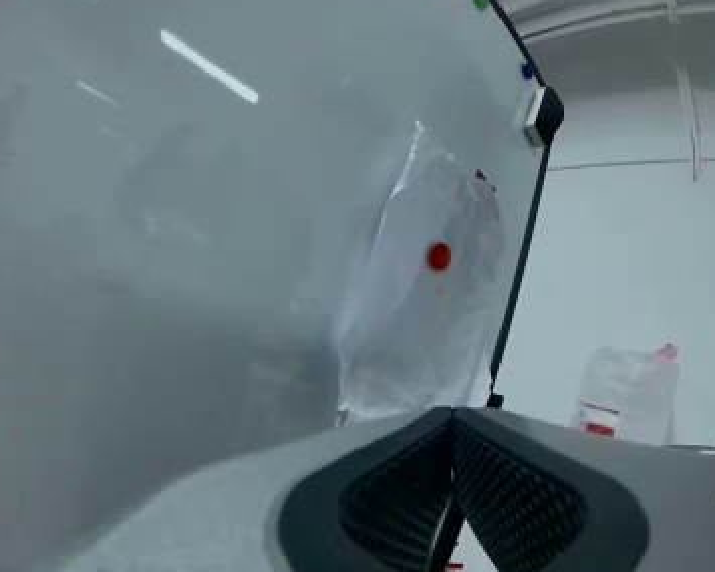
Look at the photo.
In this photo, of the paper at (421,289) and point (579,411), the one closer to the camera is the paper at (421,289).
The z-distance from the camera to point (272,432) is 0.247 meters.
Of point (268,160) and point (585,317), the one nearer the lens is point (268,160).
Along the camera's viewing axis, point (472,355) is 0.350 meters out.
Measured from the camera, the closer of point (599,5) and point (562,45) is point (599,5).
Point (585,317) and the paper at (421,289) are 0.926 meters apart.
